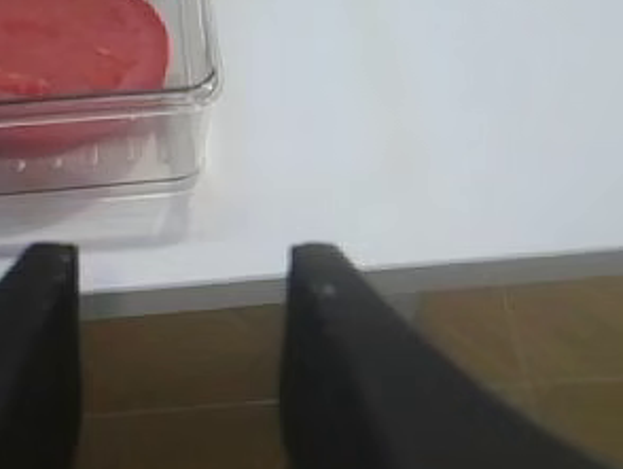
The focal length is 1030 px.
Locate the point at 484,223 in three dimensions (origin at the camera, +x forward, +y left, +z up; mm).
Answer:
(315, -50, 4)

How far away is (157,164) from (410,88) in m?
0.09

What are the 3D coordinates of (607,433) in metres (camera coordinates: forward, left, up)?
(1.271, -0.330, -0.221)

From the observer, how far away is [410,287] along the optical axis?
0.32 m

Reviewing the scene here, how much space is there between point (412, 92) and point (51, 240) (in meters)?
0.12

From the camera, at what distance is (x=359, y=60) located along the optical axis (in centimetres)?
34.2

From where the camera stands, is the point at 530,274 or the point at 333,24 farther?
the point at 333,24

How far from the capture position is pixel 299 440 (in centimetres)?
11.3

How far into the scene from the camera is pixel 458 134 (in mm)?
330

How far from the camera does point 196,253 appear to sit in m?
0.30

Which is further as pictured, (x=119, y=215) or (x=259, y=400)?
(x=259, y=400)

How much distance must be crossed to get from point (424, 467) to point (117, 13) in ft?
0.88

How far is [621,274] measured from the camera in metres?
0.33

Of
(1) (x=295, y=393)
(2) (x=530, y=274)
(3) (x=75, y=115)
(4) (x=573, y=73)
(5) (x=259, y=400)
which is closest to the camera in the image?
(1) (x=295, y=393)

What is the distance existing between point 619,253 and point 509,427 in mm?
245

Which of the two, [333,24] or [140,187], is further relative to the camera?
[333,24]

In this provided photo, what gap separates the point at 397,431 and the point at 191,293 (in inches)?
8.81

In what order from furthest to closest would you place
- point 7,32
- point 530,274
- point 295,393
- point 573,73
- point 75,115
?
point 573,73 > point 530,274 > point 7,32 > point 75,115 > point 295,393

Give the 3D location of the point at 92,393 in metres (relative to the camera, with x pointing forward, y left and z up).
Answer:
(1.211, 0.255, -0.184)

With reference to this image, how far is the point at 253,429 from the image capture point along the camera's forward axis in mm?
1204

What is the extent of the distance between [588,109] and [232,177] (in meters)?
0.12

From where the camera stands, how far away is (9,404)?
0.08 meters

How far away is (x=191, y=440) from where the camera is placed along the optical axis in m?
1.19
